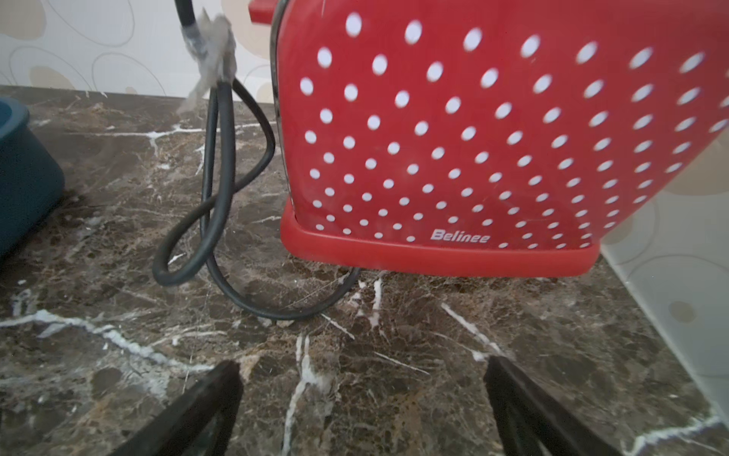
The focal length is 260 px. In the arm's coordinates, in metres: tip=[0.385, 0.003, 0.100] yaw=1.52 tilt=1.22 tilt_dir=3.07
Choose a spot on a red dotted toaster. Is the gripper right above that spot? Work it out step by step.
Red dotted toaster: at (482, 129)
Spot straight below the gripper: (354, 416)
Gap right in the picture ≈ 0.054 m
Gap up in the picture ≈ 0.093 m
Picture right, in the arm's axes = (cos(yaw), sin(yaw)) = (cos(1.52), sin(1.52)) = (0.051, 0.999)
Picture up, in the arm's axes = (-sin(yaw), cos(yaw)) = (-0.999, 0.051)
Move = gap right × picture right + gap up × picture up = 0.054 × (0.051, 0.999) + 0.093 × (-0.999, 0.051) = (-0.090, 0.059) m
Goal = tip + move = (0.385, 0.003) + (-0.090, 0.059) = (0.295, 0.062) m
Length of the move = √((-0.090)² + 0.059²) = 0.108 m
Lined up (within 0.02 m)? 0.108 ≥ 0.02, so no
